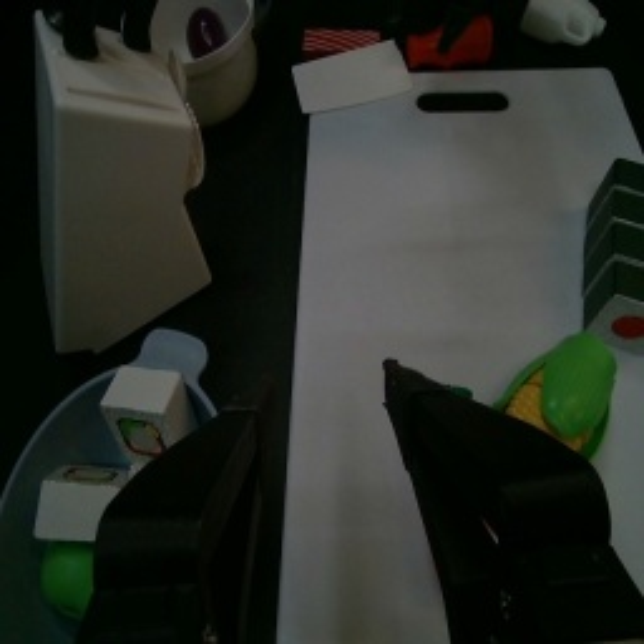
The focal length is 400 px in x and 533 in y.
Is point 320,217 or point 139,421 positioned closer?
point 139,421

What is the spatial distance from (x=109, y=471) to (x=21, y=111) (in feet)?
0.995

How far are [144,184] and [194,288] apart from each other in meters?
0.074

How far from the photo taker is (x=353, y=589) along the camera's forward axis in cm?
20.6

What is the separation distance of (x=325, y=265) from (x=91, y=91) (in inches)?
6.13

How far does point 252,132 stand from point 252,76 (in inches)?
1.62

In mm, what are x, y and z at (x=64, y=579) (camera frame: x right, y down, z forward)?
(-125, 92, 188)

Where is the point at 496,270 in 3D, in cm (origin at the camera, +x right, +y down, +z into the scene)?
(11.9, -2.8, 27.0)

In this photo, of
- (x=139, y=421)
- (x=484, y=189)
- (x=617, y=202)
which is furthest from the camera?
(x=484, y=189)

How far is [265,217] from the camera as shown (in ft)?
0.988

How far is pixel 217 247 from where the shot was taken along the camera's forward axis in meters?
0.293

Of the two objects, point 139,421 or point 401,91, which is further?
point 401,91

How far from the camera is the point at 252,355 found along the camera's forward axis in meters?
0.260

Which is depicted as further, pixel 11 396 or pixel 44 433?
pixel 11 396

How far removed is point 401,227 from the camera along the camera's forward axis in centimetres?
28.8

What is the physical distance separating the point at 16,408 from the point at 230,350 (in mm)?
143

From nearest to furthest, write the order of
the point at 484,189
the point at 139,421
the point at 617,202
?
the point at 139,421 → the point at 617,202 → the point at 484,189

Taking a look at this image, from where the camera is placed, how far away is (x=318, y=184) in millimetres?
308

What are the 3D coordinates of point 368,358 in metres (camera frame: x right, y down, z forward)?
(0.029, 0.016, 0.253)

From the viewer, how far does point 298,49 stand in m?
0.372

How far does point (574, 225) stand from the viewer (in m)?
0.280

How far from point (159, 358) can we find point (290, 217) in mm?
131

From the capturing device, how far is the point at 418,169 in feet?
1.009
